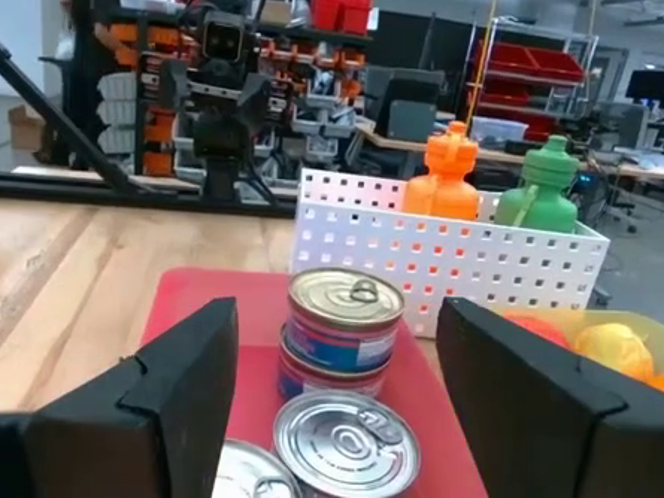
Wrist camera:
In the gripper's camera frame: up or down to point at the round silver tin can @ column 254, row 476?
Down

Tell me how far the end effector's fingertips are from the fruit @ column 609, row 343.
About 0.333 m

What is the distance between the camera and the round silver tin can @ column 254, row 476?
About 0.253 m

Which direction and how far sideways to align the fingertips with the round silver tin can @ column 254, row 476?
Left by 0.029 m

